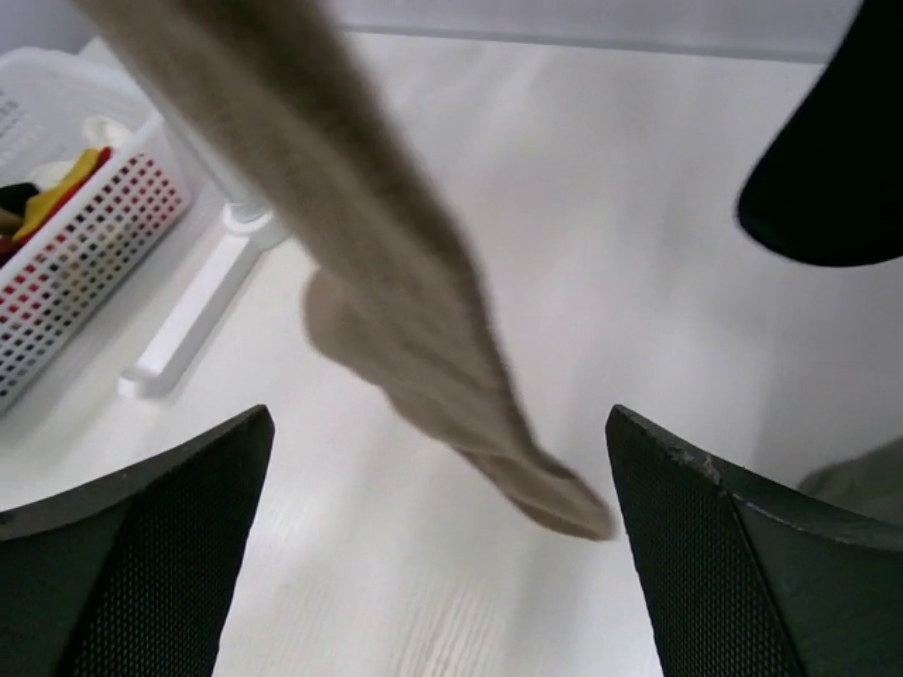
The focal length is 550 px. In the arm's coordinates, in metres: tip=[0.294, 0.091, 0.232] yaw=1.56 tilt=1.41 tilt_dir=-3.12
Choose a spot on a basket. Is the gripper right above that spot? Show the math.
Basket: pixel (71, 267)
Spot straight below the gripper: (512, 556)
Error right in the image ~ -0.339 m
Error up in the image ~ 0.221 m
Image right, in the arm's axes = (cos(yaw), sin(yaw)) = (cos(1.56), sin(1.56)) = (0.011, 1.000)
Image up, in the arm's axes = (-sin(yaw), cos(yaw)) = (-1.000, 0.011)
Move = error right * image right + error up * image up = -0.339 * (0.011, 1.000) + 0.221 * (-1.000, 0.011) = (-0.225, -0.337) m
Target = tip + move = (0.294, 0.091) + (-0.225, -0.337) = (0.069, -0.246) m
Length of the move = sqrt((-0.225)**2 + (-0.337)**2) = 0.405 m
Lined up (within 0.02 m)? 0.405 >= 0.02, so no
